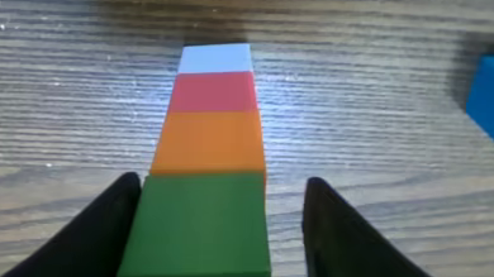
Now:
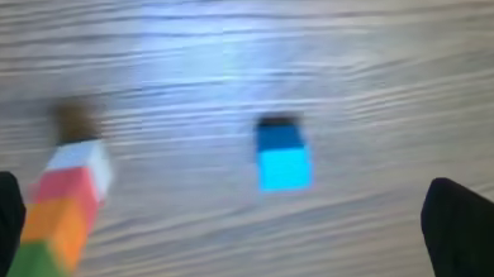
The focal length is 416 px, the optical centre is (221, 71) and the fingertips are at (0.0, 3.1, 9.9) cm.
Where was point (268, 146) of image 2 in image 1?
out of view
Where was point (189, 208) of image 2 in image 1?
[361, 167]
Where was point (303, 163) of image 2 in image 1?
out of view
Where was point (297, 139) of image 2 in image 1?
out of view
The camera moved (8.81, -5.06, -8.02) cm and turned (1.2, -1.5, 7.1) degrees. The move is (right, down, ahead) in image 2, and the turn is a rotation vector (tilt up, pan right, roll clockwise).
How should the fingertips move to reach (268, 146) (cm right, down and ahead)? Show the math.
Match in image 1: out of view, so can't triangulate
Depth ≈ 22.4 cm
Right of the camera = (x - centre x) · depth / focal length = (268 - 221) · 22.4 / 416 = 2.5 cm
Down from the camera = (y - centre y) · depth / focal length = (146 - 71) · 22.4 / 416 = 4.0 cm
From the fingertips = (right, down, depth) - fingertips = (2.5, 4.0, 22.4) - (0.0, 3.1, 9.9) = (2.5, 0.9, 12.5) cm
Would closing now pinch that exact spot? no
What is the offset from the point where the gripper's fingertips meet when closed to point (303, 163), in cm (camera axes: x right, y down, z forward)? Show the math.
Match in image 1: out of view, so can't triangulate
Depth ≈ 22.2 cm
Right of the camera = (x - centre x) · depth / focal length = (303 - 221) · 22.2 / 416 = 4.4 cm
Down from the camera = (y - centre y) · depth / focal length = (163 - 71) · 22.2 / 416 = 4.9 cm
From the fingertips = (right, down, depth) - fingertips = (4.4, 4.9, 22.2) - (0.0, 3.1, 9.9) = (4.4, 1.8, 12.3) cm
Would closing now pinch that exact spot? no
